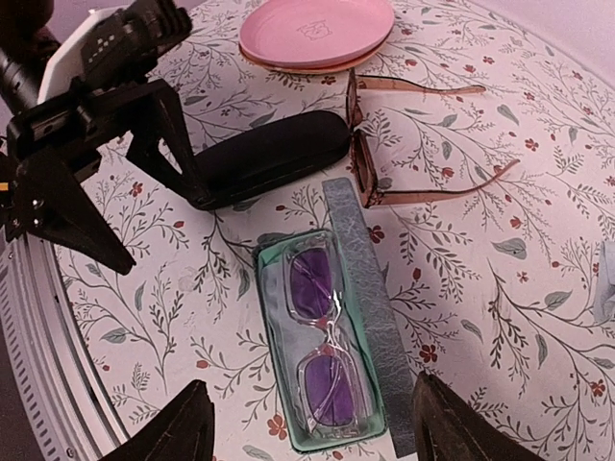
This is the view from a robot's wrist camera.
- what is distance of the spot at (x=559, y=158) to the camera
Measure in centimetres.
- It's roughly 26.7 cm from the lens.
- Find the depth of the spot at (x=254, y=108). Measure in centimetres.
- Estimated at 34.9 cm.
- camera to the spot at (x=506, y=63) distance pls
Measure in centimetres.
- 33.3 cm.
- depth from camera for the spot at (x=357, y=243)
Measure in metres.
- I'd say 0.172 m.
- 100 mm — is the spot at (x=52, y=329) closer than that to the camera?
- no
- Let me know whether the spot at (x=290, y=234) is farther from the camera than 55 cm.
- no
